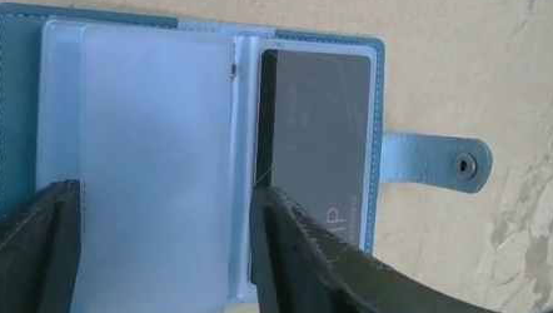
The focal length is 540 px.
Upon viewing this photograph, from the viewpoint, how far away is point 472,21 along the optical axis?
278 mm

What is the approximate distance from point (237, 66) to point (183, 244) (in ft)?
0.20

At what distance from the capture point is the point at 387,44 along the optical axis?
242mm

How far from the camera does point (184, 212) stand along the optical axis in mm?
175

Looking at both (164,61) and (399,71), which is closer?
(164,61)

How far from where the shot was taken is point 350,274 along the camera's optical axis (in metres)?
0.09

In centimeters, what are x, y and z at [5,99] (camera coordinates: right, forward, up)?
(-7.7, 14.3, 1.6)

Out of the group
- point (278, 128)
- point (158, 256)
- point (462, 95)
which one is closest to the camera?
point (158, 256)

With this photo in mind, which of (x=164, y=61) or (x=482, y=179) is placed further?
(x=482, y=179)

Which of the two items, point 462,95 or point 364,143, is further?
point 462,95

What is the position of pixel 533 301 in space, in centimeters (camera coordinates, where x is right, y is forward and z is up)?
(15.1, 35.8, -8.5)

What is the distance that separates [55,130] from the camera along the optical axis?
0.14 metres

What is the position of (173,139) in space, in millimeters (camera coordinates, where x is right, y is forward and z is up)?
(-32, 166, 5)

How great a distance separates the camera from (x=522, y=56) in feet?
1.02

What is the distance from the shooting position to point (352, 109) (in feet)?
0.72

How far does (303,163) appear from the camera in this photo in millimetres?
208

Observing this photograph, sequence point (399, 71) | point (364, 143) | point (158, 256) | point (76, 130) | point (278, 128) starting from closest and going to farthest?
point (76, 130), point (158, 256), point (278, 128), point (364, 143), point (399, 71)

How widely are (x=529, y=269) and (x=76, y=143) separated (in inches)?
11.64

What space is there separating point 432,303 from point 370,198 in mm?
166

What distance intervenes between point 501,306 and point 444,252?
0.228ft

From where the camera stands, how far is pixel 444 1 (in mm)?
262

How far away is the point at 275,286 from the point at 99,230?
0.06 metres

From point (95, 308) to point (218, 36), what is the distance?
9.2cm
